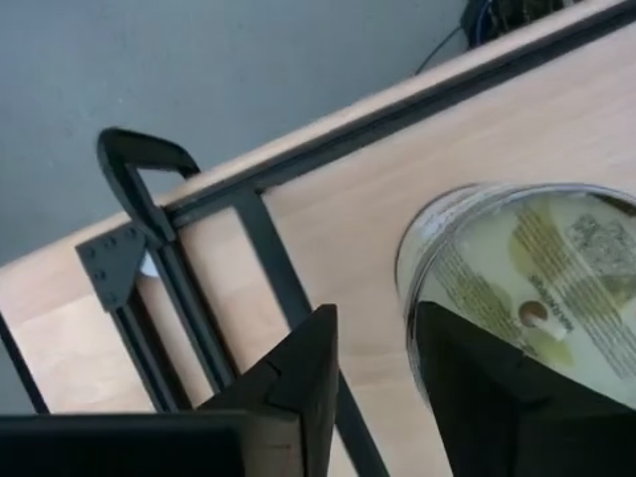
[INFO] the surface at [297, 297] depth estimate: 203 millimetres
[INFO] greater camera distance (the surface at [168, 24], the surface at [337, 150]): The surface at [168, 24]
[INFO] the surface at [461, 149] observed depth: 171 millimetres
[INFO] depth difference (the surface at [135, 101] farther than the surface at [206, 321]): 759 millimetres
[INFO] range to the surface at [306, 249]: 187 millimetres
